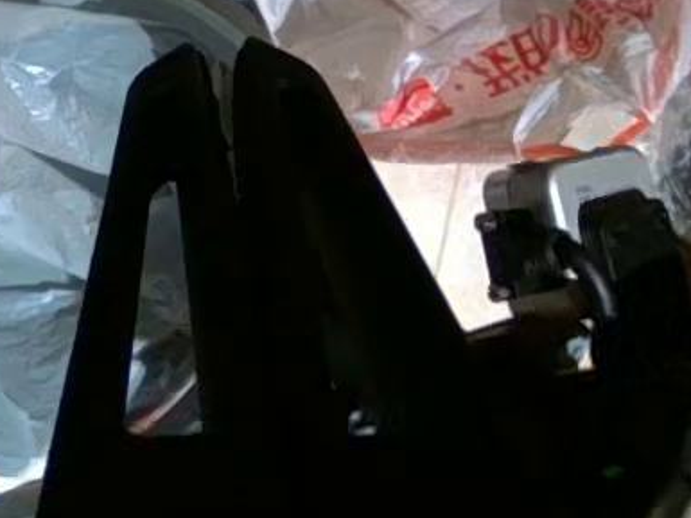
> Estimate how far from the lens the spot at (60, 214) is.
A. 469 mm
B. 695 mm
A
> Estimate how far from the lens the spot at (444, 81) is.
A. 617 mm
B. 2451 mm
C. 1229 mm
A
> Estimate how far from the lens the spot at (61, 266) is.
A. 476 mm
B. 1031 mm
A
> Estimate how far from the lens the spot at (512, 129) is.
A. 1019 mm
B. 1785 mm
C. 581 mm
C
> Estimate how far from the lens the spot at (408, 72) is.
A. 1114 mm
B. 354 mm
C. 200 mm
D. 628 mm
D
> Estimate how far from the lens the spot at (460, 262) is.
A. 640 mm
B. 1316 mm
C. 918 mm
D. 446 mm
C
> Give the depth of the spot at (437, 144) relative to the camera.
A. 615 mm
B. 356 mm
C. 206 mm
A
> Based on this photo, what's the distance between the spot at (61, 266) and the spot at (437, 144)?
A. 222 mm
B. 130 mm
C. 649 mm
D. 380 mm
A
